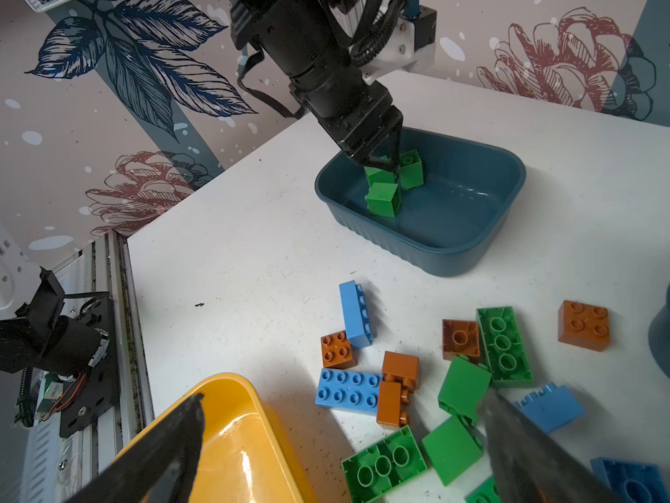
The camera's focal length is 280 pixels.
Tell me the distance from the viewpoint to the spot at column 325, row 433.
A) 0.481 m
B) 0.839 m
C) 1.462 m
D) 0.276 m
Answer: D)
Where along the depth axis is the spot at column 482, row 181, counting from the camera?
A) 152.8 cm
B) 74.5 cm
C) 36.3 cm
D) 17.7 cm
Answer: C)
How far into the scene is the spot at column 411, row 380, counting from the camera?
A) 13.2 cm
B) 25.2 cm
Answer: B)
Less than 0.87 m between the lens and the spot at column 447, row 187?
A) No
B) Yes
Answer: B)
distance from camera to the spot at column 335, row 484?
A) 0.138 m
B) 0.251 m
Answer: B)
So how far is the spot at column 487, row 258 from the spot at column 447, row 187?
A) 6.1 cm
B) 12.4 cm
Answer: B)
